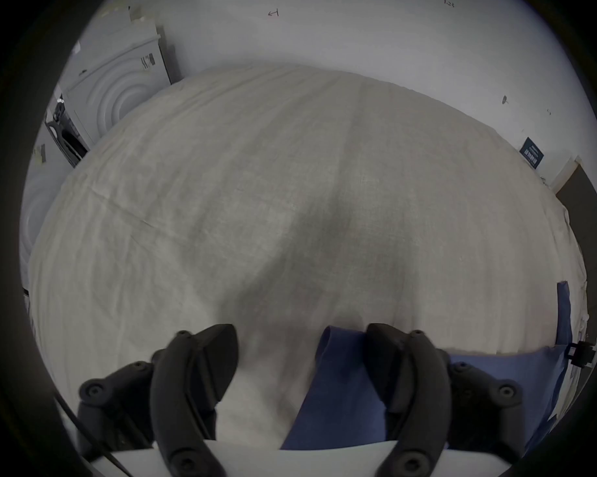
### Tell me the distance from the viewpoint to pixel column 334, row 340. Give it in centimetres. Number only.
9.7

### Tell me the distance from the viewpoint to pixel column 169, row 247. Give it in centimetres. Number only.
13.3

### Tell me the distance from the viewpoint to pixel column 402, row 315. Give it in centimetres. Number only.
10.7

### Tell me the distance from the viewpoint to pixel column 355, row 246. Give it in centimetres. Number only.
13.1

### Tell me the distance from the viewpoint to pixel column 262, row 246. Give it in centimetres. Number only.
13.2

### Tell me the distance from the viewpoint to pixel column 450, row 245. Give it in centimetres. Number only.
13.1

